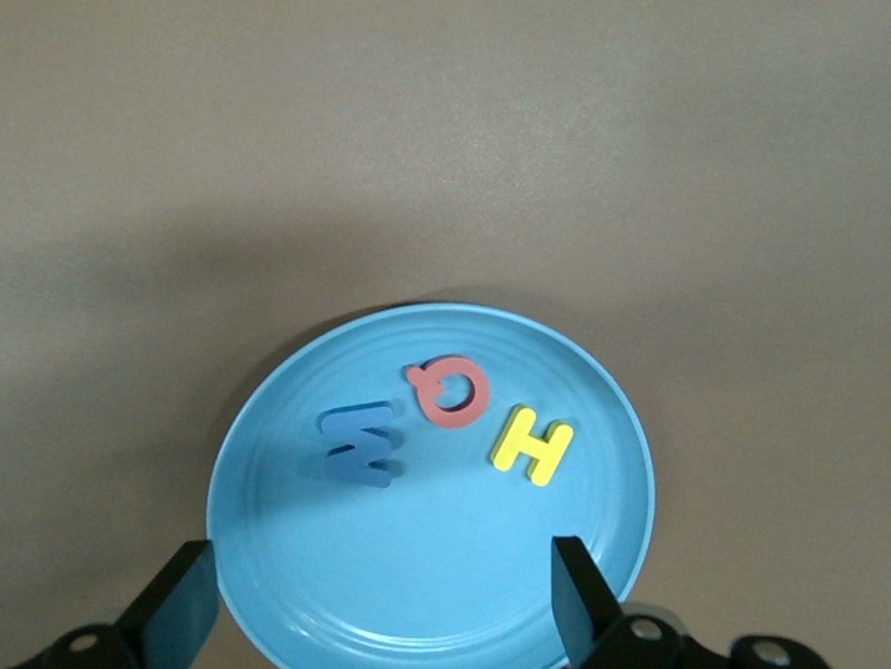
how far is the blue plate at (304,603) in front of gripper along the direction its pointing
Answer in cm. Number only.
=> 9.4
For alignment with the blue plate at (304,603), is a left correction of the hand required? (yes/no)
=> Yes.
